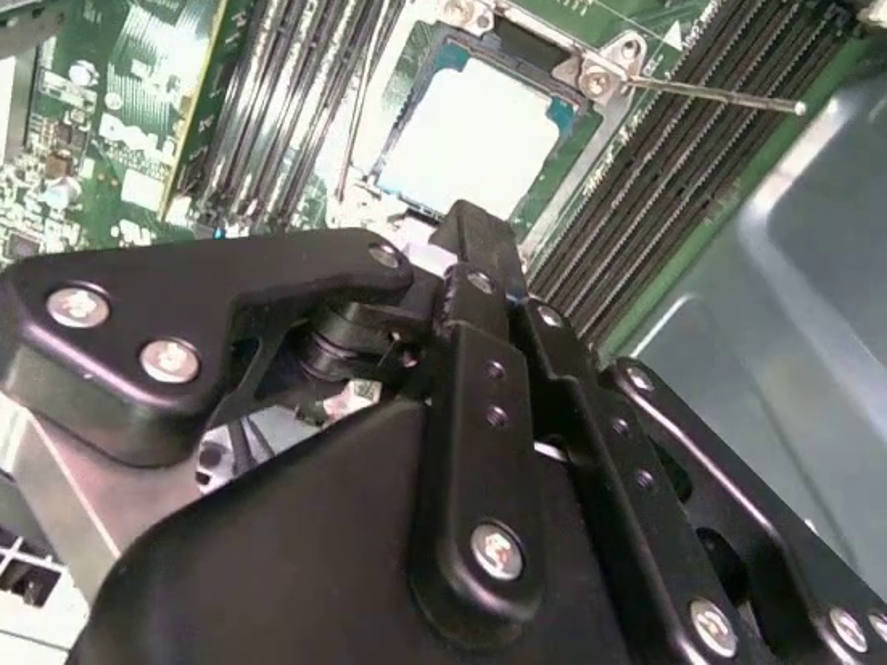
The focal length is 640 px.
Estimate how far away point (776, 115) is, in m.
0.198
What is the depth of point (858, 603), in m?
0.086
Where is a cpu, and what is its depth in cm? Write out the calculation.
Position in the image: (472, 140)
Opposite edges: (435, 211), (511, 78)
Size in the image = √((511 - 435)² + (211 - 78)²) = 153 px
Actual size ≈ 4.9 cm
Depth = focal length × actual size / size in the image = 640 × 4.9 / 153 = 20.5 cm
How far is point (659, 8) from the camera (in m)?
0.186
